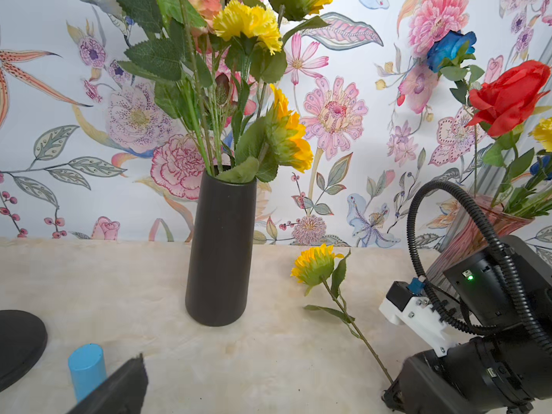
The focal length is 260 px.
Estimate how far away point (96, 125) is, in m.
0.444
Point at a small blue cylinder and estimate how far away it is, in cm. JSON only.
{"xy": [88, 357], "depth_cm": 26.5}
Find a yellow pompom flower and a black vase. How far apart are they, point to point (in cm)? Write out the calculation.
Yellow pompom flower: pixel (252, 21), depth ~ 26.1 cm
Black vase: pixel (227, 202), depth ~ 31.3 cm
Offset across the image ~ 16.8 cm
Depth offset = 31.3 - 26.1 = 5.2 cm
Straight-line distance = sqrt(offset across the image**2 + depth offset**2) = sqrt(16.8**2 + 5.2**2) = 17.6 cm
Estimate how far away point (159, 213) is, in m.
0.543
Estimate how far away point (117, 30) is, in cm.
39.4
